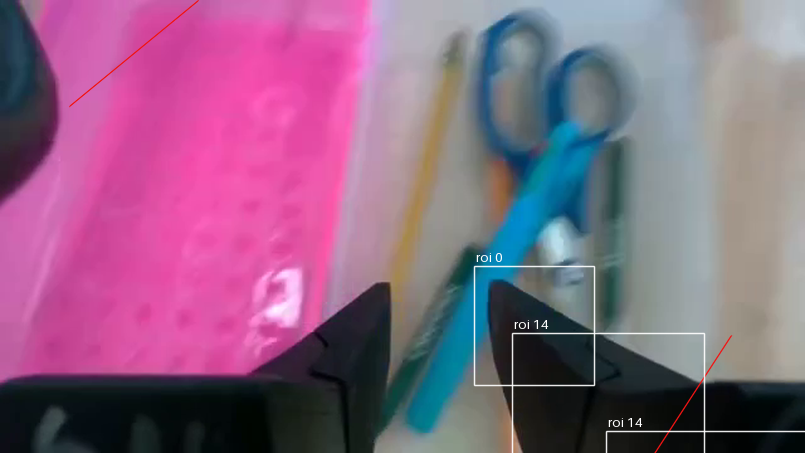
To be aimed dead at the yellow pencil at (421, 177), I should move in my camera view up.
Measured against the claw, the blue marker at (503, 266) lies right.
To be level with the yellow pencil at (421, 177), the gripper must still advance 8 cm.
